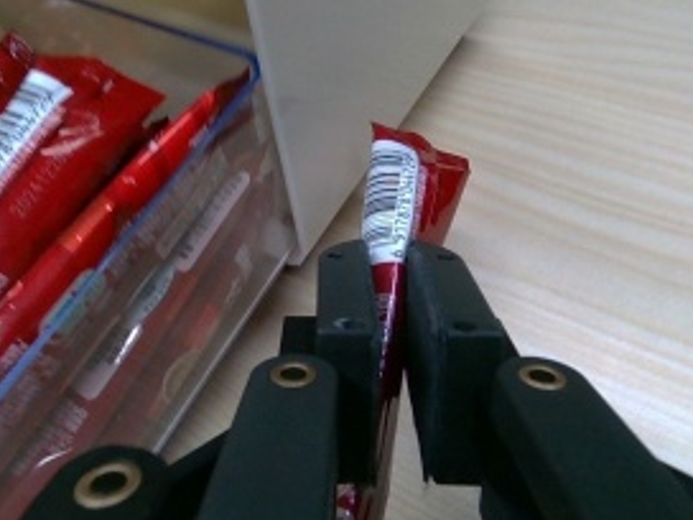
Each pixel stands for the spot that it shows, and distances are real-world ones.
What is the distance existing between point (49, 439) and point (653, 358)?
149mm

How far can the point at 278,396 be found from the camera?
0.214ft

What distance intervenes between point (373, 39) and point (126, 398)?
4.00 inches

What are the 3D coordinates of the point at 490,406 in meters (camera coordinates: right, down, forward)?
(0.018, 0.019, 0.072)

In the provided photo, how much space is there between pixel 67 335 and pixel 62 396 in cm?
1.4

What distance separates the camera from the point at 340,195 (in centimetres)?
15.9

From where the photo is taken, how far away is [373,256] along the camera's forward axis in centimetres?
10.2

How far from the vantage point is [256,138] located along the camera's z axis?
0.112 metres

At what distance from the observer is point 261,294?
0.147 metres

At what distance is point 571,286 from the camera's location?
169 mm

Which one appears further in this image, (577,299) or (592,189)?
(592,189)

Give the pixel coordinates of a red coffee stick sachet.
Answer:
[398, 200]

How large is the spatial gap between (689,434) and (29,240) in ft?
0.521

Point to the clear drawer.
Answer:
(154, 256)

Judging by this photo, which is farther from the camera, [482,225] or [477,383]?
[482,225]

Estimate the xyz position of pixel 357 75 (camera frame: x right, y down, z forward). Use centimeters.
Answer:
(0.3, -4.6, 13.8)

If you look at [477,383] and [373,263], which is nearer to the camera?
[477,383]

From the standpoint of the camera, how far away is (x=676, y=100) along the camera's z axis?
211 mm

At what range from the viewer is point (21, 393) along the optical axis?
3.41 inches
